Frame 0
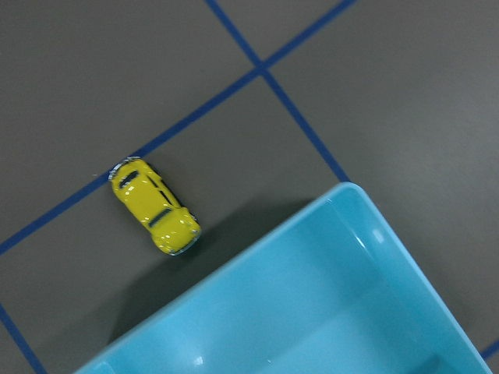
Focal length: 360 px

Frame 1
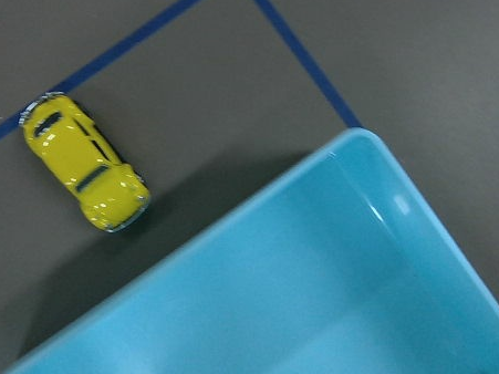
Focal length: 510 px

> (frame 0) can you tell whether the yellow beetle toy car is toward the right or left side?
Left.
